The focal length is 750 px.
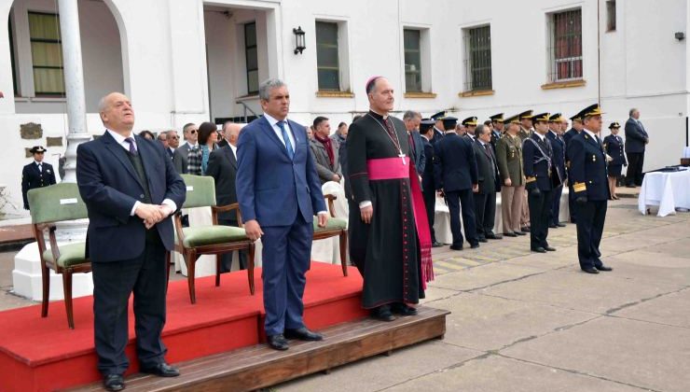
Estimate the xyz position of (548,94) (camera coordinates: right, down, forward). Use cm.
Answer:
(519, -258, 1900)

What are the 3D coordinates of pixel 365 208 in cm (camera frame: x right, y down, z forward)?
(16, 9, 551)

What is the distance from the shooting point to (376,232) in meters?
5.66

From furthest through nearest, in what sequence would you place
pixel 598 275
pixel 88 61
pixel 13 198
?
1. pixel 88 61
2. pixel 13 198
3. pixel 598 275

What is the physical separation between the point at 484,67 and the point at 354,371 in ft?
53.5

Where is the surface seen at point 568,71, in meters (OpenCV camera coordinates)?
(5.65, -3.15, 18.88)

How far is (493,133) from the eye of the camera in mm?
12680

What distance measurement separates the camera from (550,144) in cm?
1048

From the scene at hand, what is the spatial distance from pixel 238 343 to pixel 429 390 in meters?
1.30

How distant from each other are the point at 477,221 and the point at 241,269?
422 centimetres

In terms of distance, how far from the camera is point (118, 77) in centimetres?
1652

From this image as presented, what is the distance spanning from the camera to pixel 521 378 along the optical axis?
4.82m

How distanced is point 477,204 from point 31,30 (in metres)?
9.92

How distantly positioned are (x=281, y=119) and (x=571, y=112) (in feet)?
49.0

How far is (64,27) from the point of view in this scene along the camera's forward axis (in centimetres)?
842

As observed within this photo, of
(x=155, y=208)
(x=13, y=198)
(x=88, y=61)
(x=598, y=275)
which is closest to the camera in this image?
(x=155, y=208)

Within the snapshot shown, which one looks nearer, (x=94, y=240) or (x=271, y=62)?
(x=94, y=240)

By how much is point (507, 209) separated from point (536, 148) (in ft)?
5.69

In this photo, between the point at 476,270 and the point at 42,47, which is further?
the point at 42,47

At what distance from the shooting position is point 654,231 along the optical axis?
450 inches

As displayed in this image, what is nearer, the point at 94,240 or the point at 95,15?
the point at 94,240

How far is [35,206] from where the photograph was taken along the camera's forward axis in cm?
550

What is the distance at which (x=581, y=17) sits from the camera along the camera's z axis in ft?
60.3
